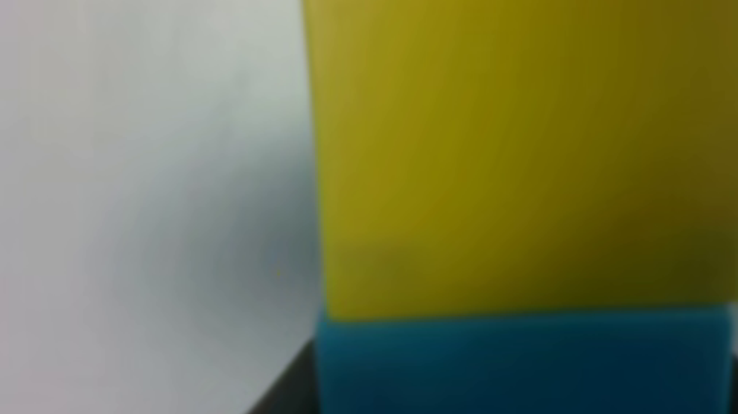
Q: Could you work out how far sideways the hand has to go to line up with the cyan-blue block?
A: 3 millimeters right
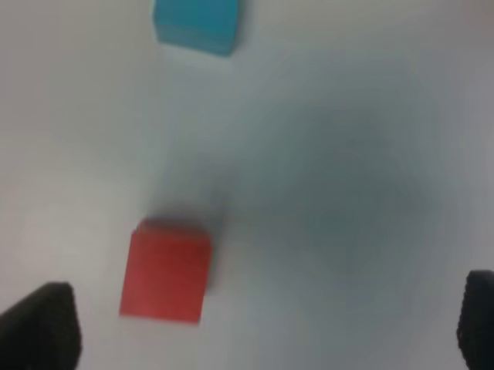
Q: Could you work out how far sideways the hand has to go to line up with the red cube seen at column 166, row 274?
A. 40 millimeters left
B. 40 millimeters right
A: A. 40 millimeters left
